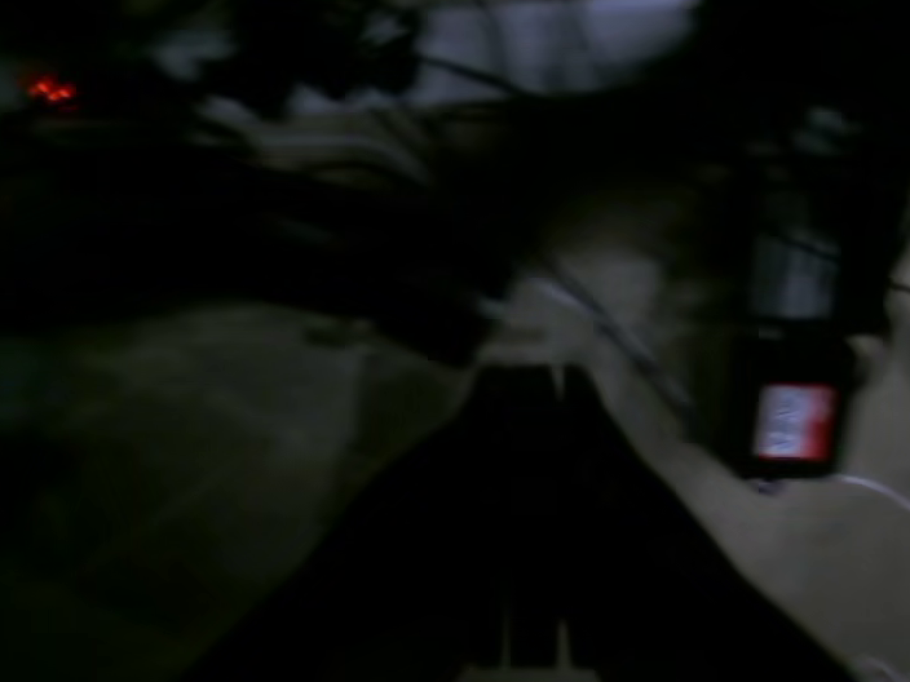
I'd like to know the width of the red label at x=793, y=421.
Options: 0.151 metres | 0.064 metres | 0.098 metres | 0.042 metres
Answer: 0.064 metres
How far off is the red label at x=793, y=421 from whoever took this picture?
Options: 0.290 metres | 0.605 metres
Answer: 0.605 metres
